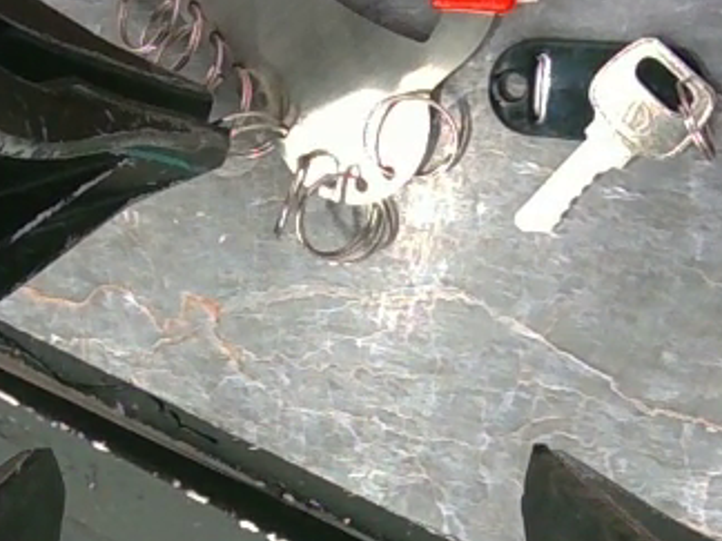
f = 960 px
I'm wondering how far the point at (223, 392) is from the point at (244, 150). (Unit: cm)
7.8

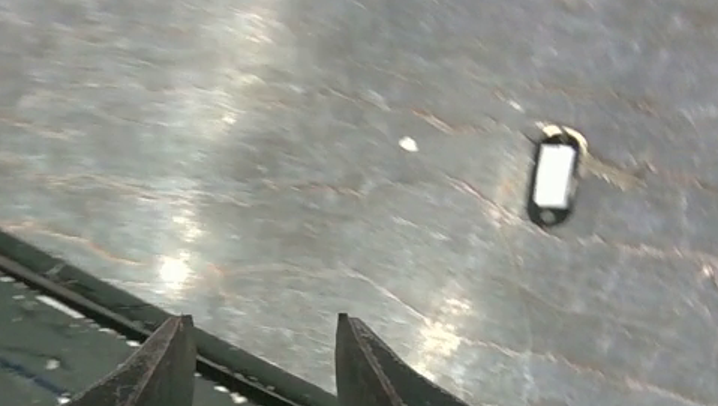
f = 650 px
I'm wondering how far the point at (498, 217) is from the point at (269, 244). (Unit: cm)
12.5

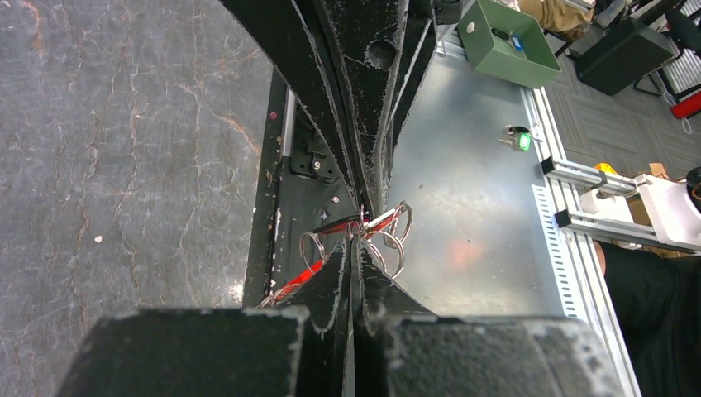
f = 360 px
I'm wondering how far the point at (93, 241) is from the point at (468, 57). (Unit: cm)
72.9

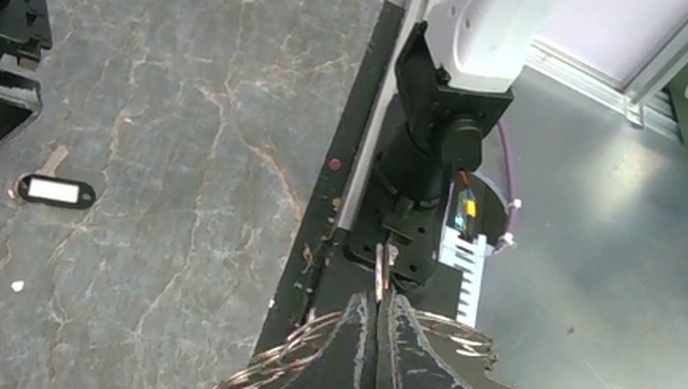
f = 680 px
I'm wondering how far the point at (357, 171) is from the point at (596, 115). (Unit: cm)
34.2

